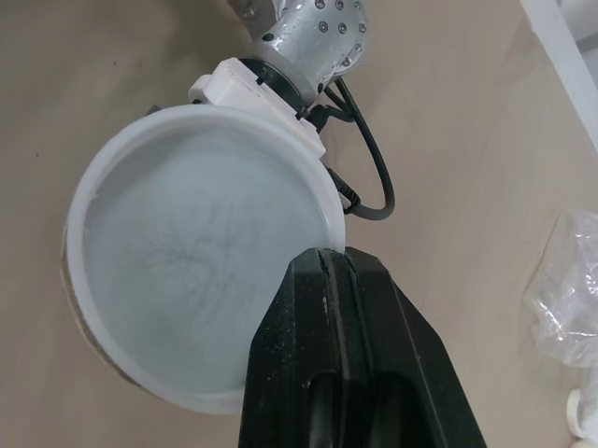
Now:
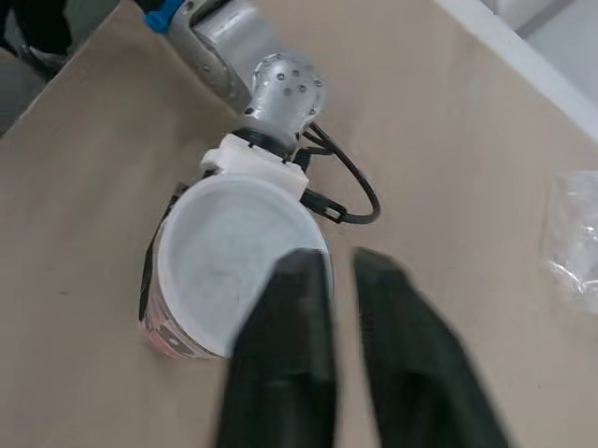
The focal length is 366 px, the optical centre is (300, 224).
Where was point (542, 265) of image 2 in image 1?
[528, 301]
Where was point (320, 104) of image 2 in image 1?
[358, 55]
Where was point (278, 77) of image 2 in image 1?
[317, 3]
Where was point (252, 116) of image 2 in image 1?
[271, 45]
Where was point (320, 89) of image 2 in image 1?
[362, 36]
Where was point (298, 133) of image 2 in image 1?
[321, 85]
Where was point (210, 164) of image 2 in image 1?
[199, 95]
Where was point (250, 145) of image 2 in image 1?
[259, 81]
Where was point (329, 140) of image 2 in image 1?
[353, 104]
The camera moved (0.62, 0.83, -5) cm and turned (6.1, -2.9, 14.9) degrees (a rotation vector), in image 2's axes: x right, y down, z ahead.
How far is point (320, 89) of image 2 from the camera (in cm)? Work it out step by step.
Same point in image 1: (362, 36)
Lens distortion: small
With the camera's turn undone = (362, 36) rotated by (-6.1, 2.9, -14.9) degrees = (334, 70)
Disparity in y = 70 - 89 = -19 px
Pixels from centre = 70 - 224 = -154 px
Depth = (focal length · move down - pixels from centre · move ahead) / disparity = (366 · 0.83 - (-154) · (-5)) / (-19) = (303.78 - 770) / (-19) = -466.22 / (-19) = 24.5 cm
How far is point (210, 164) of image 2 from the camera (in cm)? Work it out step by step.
Same point in image 1: (199, 95)
Lens distortion: small
With the camera's turn undone = (199, 95) rotated by (-6.1, 2.9, -14.9) degrees = (197, 165)
Disparity in x = 197 - 210 = -13 px
Pixels from centre = 197 - 300 = -103 px
Depth = (focal length · move right - pixels from centre · move ahead) / disparity = (366 · 0.62 - (-103) · (-5)) / (-13) = (226.92 - 515) / (-13) = -288.08 / (-13) = 22.2 cm
